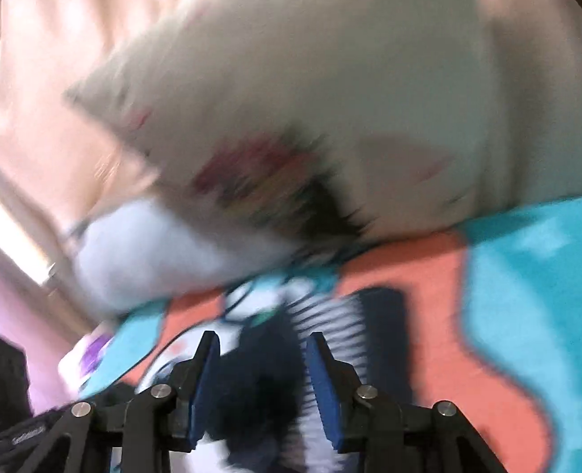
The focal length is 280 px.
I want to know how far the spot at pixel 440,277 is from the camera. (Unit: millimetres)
212
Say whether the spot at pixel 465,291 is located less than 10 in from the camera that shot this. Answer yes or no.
yes
